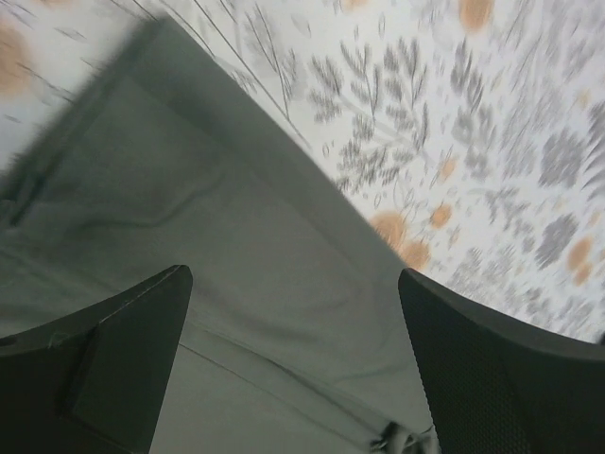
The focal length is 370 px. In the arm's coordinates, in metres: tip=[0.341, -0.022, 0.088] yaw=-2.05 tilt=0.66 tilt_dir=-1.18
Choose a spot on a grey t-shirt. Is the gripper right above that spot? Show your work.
Grey t-shirt: pixel (218, 246)
Spot straight below the gripper: (232, 215)
Error right in the picture ≈ -0.009 m
Error up in the picture ≈ -0.018 m
Picture right, in the arm's axes = (cos(yaw), sin(yaw)) = (cos(-2.05), sin(-2.05)) = (-0.461, -0.887)
Picture up, in the arm's axes = (-sin(yaw), cos(yaw)) = (0.887, -0.461)
Move = error right × picture right + error up × picture up = -0.009 × (-0.461, -0.887) + (-0.018) × (0.887, -0.461) = (-0.012, 0.016) m
Goal = tip + move = (0.341, -0.022) + (-0.012, 0.016) = (0.329, -0.006) m
Distance to move = √((-0.012)² + 0.016²) = 0.02000 m
Lined up (within 0.02 m)? 0.02000 ≥ 0.02, so no
